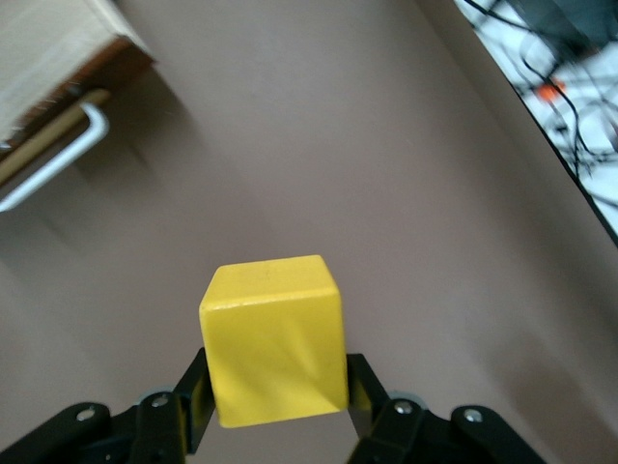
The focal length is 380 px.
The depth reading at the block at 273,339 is 12.7cm.
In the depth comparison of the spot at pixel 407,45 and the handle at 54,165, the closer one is the handle at 54,165.
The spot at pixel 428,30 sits 52.0cm from the camera.
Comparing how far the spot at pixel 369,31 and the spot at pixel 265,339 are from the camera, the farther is the spot at pixel 369,31.
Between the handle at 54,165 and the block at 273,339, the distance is 38.8cm.
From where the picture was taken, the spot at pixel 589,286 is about 56.3cm away.
